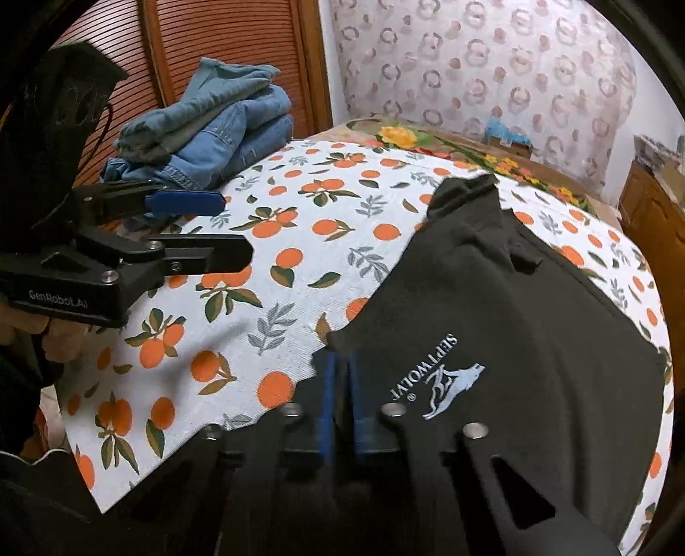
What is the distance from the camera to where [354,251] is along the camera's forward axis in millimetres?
206

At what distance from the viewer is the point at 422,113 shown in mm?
1592

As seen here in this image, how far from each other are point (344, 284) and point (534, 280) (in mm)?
152

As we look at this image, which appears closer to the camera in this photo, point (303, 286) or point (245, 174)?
point (303, 286)

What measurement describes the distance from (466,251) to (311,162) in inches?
9.65

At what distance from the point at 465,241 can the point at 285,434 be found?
7.24 inches

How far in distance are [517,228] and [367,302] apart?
169 millimetres

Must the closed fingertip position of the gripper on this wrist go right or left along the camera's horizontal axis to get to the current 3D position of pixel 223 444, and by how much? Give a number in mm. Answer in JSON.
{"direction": "left", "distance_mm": 34}

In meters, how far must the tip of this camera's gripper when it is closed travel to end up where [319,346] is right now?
0.030

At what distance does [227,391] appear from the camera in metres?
0.140

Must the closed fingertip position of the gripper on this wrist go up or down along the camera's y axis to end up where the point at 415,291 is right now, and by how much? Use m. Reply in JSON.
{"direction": "up", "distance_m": 0.037}

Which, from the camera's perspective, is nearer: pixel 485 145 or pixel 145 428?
pixel 145 428

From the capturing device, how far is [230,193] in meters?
0.296

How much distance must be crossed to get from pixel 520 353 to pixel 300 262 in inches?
6.66

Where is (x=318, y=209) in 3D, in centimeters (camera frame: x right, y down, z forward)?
(-2.0, -8.0, 24.8)

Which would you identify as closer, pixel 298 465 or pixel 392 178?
pixel 298 465

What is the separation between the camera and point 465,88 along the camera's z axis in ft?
4.173

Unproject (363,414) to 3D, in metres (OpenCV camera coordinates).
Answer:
(0.008, 0.039, 0.078)

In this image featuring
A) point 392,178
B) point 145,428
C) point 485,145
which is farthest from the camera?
point 485,145

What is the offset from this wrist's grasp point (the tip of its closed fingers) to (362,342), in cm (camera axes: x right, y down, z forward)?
(1.2, -0.8, 1.8)

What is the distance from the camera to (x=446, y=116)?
151.6 centimetres

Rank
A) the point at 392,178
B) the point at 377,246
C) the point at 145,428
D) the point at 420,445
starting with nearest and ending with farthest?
1. the point at 420,445
2. the point at 145,428
3. the point at 377,246
4. the point at 392,178

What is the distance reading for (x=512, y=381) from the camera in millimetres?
124

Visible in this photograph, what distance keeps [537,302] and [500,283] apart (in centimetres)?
3.8

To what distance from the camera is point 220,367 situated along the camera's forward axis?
0.497 ft

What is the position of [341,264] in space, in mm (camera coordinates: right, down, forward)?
(2, -21, 198)

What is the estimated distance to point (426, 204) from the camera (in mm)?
241
